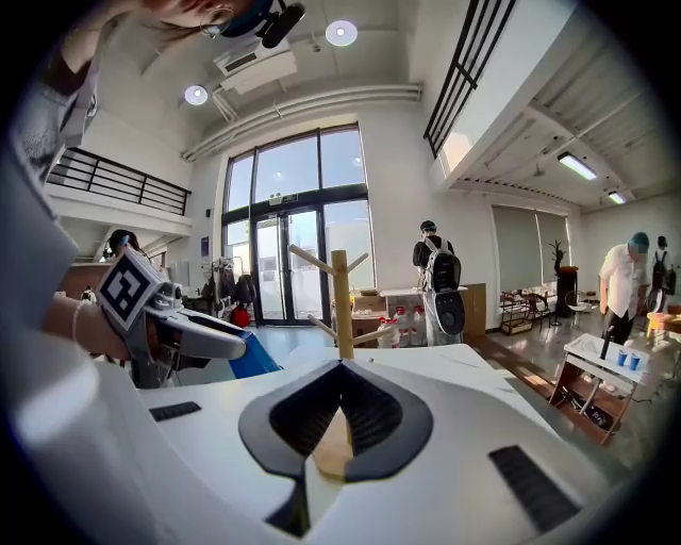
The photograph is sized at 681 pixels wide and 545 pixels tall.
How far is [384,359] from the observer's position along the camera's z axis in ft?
1.728

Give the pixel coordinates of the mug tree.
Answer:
[341,293]

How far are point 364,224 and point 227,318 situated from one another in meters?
3.283

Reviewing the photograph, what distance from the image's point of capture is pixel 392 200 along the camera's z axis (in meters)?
2.592

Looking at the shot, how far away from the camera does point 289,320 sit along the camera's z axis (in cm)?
316.6

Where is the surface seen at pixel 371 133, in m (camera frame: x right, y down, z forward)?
(0.584, -2.861, 2.592)

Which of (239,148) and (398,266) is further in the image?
(239,148)

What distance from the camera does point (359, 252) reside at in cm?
295.0

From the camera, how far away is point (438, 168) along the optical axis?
6.757ft

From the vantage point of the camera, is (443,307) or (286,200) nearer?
(443,307)

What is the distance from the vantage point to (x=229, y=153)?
311.2 centimetres

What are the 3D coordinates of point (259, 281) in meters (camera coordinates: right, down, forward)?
(-1.795, 0.123, 3.230)

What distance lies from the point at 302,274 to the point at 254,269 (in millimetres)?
1095

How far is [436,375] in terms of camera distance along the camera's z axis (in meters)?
0.389

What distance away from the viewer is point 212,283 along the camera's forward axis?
299.1cm

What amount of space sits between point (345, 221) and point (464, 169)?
213.0 cm

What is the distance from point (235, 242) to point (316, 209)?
80.32 inches

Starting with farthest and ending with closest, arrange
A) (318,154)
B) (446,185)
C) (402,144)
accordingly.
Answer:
(318,154)
(402,144)
(446,185)
